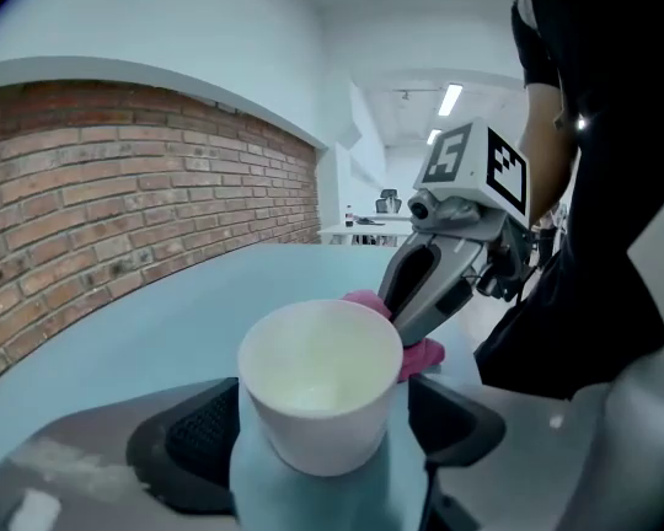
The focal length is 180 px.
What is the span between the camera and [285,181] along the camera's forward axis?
1025 millimetres

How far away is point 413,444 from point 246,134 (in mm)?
1031

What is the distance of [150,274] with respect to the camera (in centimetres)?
41.2

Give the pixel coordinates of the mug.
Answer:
(320,382)

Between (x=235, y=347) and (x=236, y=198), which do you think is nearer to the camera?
(x=235, y=347)

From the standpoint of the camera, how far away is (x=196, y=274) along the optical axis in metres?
0.446

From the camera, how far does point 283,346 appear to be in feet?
0.221

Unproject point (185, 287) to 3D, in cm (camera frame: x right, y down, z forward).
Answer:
(-34.9, 4.5, 36.4)

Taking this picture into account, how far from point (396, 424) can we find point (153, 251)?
2.231 ft

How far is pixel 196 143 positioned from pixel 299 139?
761 millimetres

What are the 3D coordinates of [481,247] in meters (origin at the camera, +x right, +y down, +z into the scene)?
(0.102, -0.014, 0.110)

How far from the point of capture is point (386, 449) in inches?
3.26

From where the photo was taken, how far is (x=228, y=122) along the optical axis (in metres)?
0.598

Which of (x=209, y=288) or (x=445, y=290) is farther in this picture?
(x=209, y=288)

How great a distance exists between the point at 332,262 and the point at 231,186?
55.6 centimetres

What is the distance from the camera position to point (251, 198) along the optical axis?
31.10 inches

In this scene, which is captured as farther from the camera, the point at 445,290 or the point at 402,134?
the point at 402,134

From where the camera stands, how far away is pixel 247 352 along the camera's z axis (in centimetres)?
6.1
